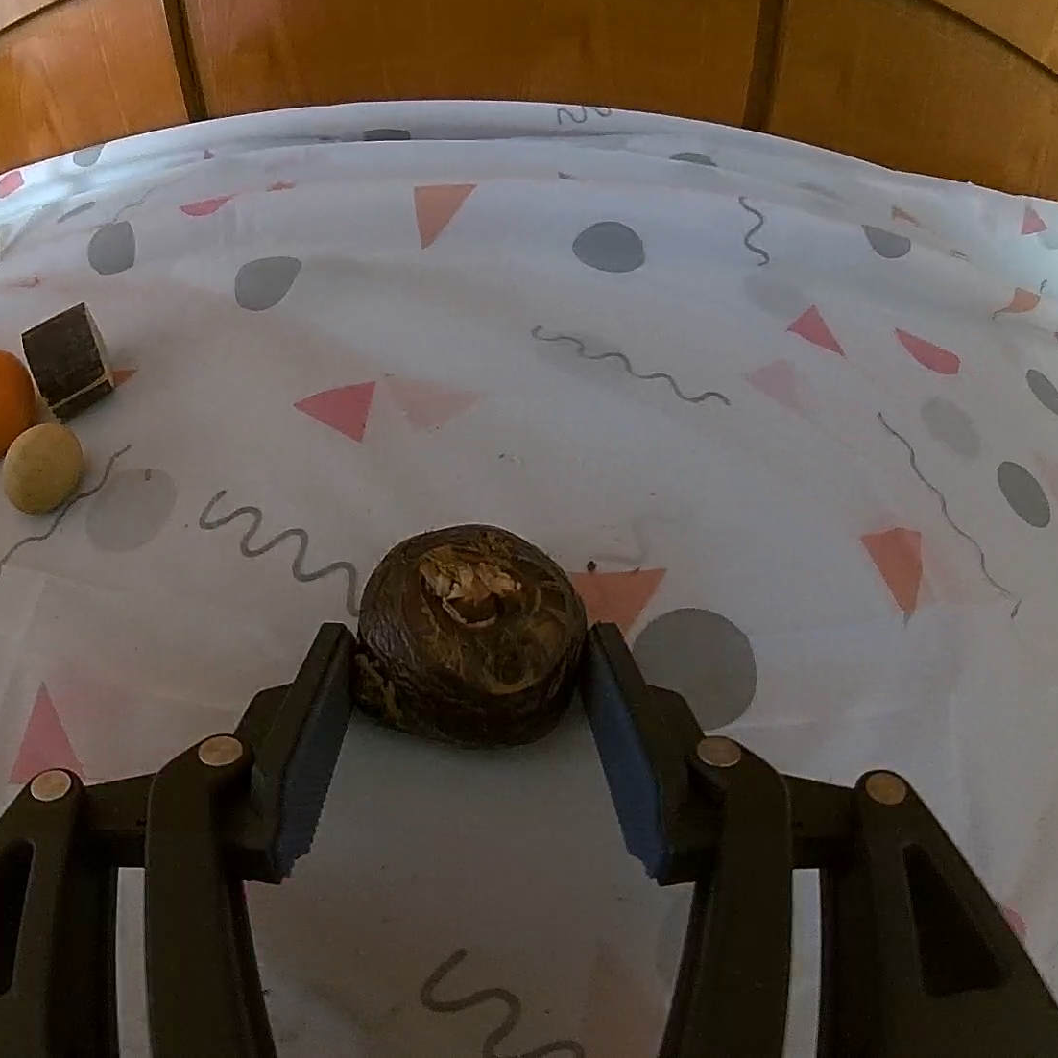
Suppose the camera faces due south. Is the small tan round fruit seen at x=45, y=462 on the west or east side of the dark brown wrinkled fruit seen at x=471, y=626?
east
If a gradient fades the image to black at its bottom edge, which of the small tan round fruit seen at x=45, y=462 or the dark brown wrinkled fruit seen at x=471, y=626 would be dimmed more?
the dark brown wrinkled fruit
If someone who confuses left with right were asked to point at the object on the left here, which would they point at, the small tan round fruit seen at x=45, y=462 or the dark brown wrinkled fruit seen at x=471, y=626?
the dark brown wrinkled fruit
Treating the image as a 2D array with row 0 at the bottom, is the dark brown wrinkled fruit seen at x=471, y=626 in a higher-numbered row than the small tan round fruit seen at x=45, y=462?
no
